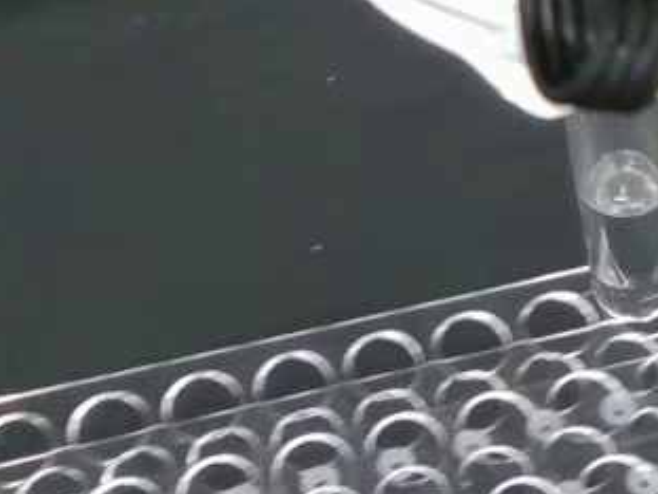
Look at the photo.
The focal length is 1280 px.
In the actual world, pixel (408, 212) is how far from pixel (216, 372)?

8.8 cm

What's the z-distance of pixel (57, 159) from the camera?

46.8 cm

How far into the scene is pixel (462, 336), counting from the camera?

41.7 cm

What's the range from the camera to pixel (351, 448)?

39.8 cm

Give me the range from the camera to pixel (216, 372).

41.6 cm

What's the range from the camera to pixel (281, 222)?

44.8 cm

